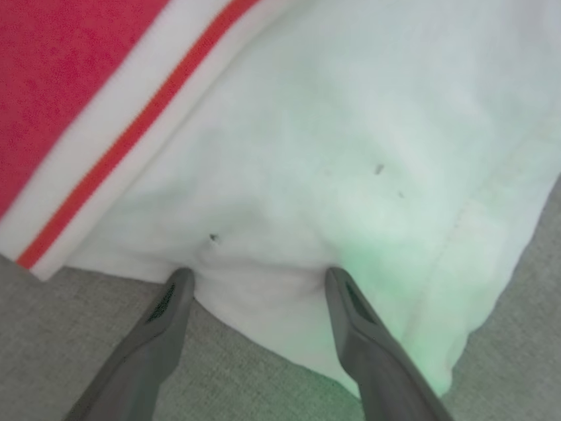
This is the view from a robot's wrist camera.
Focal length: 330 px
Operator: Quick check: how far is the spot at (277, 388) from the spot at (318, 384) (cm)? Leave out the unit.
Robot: 1.4
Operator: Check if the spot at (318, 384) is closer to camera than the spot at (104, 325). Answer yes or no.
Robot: No
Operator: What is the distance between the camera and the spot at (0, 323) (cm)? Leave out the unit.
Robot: 7.8
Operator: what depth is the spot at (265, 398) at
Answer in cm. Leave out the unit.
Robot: 10.2
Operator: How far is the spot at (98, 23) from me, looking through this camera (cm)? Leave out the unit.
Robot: 7.1
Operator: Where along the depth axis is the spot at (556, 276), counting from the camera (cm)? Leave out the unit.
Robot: 12.0
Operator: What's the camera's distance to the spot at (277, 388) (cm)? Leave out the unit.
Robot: 10.3
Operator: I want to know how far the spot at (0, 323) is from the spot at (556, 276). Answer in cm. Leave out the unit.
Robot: 17.6
